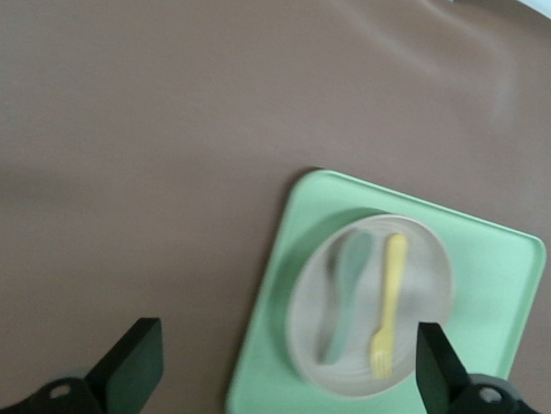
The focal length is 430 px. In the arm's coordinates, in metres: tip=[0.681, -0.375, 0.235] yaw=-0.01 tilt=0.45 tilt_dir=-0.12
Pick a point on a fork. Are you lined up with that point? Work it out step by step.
Fork: pixel (396, 244)
Where the gripper would land: (189, 223)
Gap right in the image ~ 0.200 m
Gap up in the image ~ -0.041 m
Image right, in the arm's axes = (cos(yaw), sin(yaw)) = (cos(-0.01), sin(-0.01)) = (1.000, -0.010)
Image up, in the arm's axes = (-sin(yaw), cos(yaw)) = (0.010, 1.000)
Move = gap right * image right + gap up * image up = 0.200 * (1.000, -0.010) + (-0.041) * (0.010, 1.000) = (0.200, -0.043) m
Target = tip + move = (0.681, -0.375) + (0.200, -0.043) = (0.881, -0.418) m
Distance to move = sqrt(0.200**2 + (-0.043)**2) = 0.205 m
Lined up (within 0.02 m)? 0.205 >= 0.02, so no
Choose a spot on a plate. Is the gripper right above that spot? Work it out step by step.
Plate: pixel (426, 289)
Where the gripper would land: (189, 223)
Gap right in the image ~ 0.246 m
Gap up in the image ~ -0.099 m
Image right, in the arm's axes = (cos(yaw), sin(yaw)) = (cos(-0.01), sin(-0.01)) = (1.000, -0.010)
Image up, in the arm's axes = (-sin(yaw), cos(yaw)) = (0.010, 1.000)
Move = gap right * image right + gap up * image up = 0.246 * (1.000, -0.010) + (-0.099) * (0.010, 1.000) = (0.245, -0.101) m
Target = tip + move = (0.681, -0.375) + (0.245, -0.101) = (0.926, -0.476) m
Distance to move = sqrt(0.245**2 + (-0.101)**2) = 0.265 m
Lined up (within 0.02 m)? 0.265 >= 0.02, so no
